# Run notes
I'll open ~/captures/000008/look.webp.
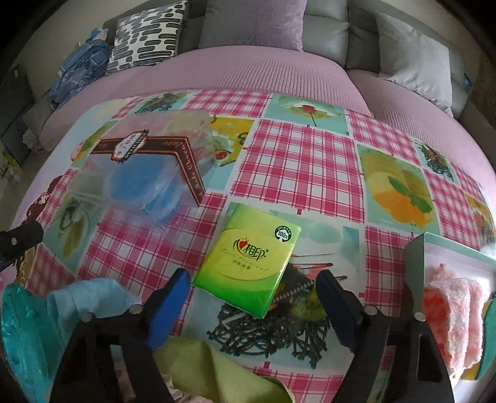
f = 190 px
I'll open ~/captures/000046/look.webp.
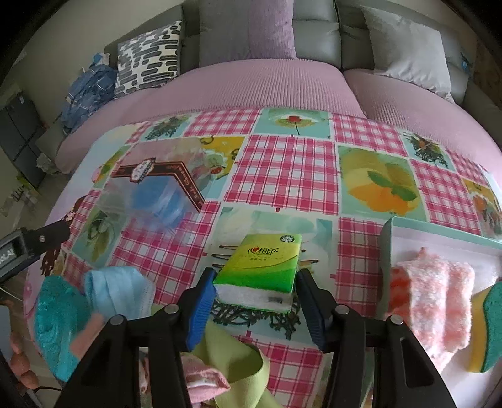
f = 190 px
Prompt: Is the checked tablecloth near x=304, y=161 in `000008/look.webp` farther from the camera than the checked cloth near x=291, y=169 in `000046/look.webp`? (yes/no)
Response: no

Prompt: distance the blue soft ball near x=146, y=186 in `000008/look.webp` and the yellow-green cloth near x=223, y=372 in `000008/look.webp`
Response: ~12.4 centimetres

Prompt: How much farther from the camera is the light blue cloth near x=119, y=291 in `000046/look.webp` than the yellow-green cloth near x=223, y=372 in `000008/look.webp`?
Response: 3.1 centimetres

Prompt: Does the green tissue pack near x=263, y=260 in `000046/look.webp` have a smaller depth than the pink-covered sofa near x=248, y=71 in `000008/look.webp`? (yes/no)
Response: yes

